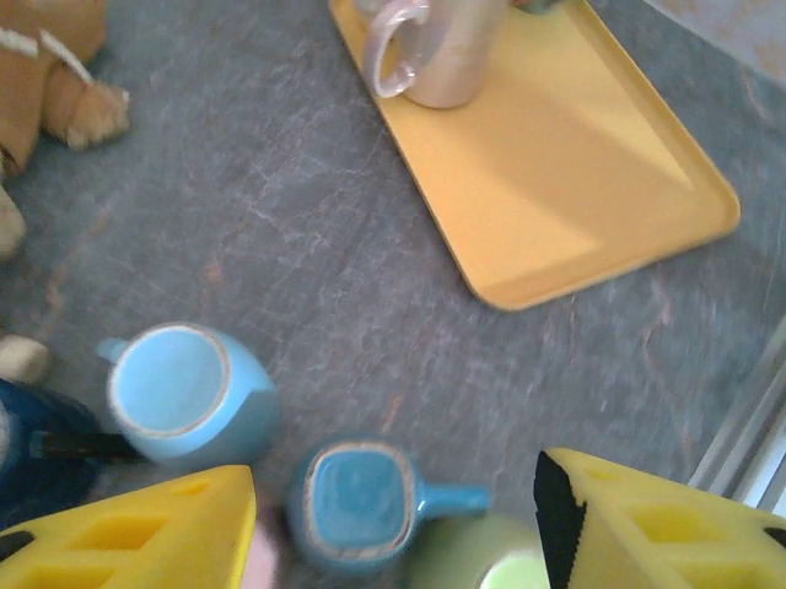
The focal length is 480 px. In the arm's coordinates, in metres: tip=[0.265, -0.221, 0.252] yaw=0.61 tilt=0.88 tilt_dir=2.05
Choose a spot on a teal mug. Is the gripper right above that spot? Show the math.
Teal mug: pixel (355, 503)
Where the gripper would land: (352, 496)
Error right in the image ~ 0.000 m
Error up in the image ~ -0.003 m
Image right, in the arm's axes = (cos(yaw), sin(yaw)) = (cos(0.61), sin(0.61)) = (0.820, 0.573)
Image up, in the arm's axes = (-sin(yaw), cos(yaw)) = (-0.573, 0.820)
Move = error right * image right + error up * image up = 0.000 * (0.820, 0.573) + (-0.003) * (-0.573, 0.820) = (0.002, -0.002) m
Target = tip + move = (0.265, -0.221) + (0.002, -0.002) = (0.267, -0.223) m
Length of the move = sqrt(0.002**2 + (-0.002)**2) = 0.003 m
Lined up (within 0.02 m)? 0.003 < 0.02, so yes
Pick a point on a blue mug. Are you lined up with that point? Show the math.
Blue mug: pixel (186, 398)
Where the gripper would land: (352, 496)
Error right in the image ~ -0.081 m
Error up in the image ~ 0.045 m
Image right, in the arm's axes = (cos(yaw), sin(yaw)) = (cos(0.61), sin(0.61)) = (0.820, 0.573)
Image up, in the arm's axes = (-sin(yaw), cos(yaw)) = (-0.573, 0.820)
Move = error right * image right + error up * image up = -0.081 * (0.820, 0.573) + 0.045 * (-0.573, 0.820) = (-0.092, -0.010) m
Target = tip + move = (0.265, -0.221) + (-0.092, -0.010) = (0.173, -0.231) m
Length of the move = sqrt((-0.092)**2 + (-0.010)**2) = 0.093 m
Lined up (within 0.02 m)? 0.093 >= 0.02, so no
